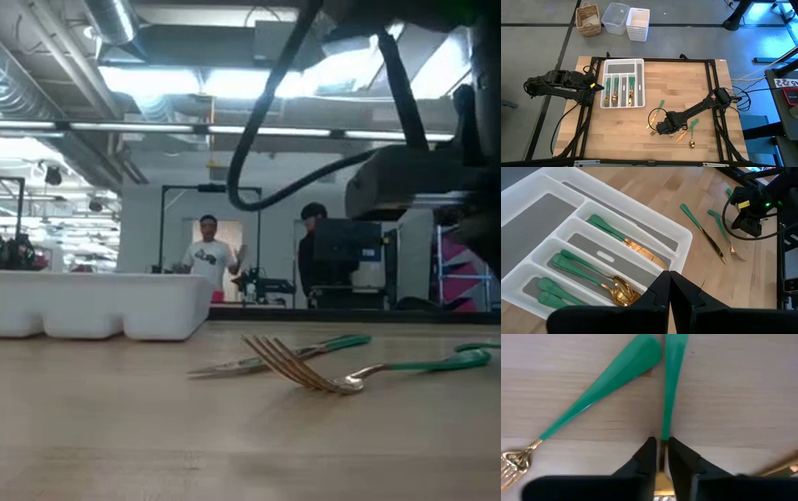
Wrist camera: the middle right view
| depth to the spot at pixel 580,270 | 31 cm |
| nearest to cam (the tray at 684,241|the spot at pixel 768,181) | the tray at 684,241 |
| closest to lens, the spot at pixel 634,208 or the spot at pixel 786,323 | the spot at pixel 786,323 |
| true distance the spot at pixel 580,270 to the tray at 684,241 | 26 cm |
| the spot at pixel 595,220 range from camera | 37 cm |
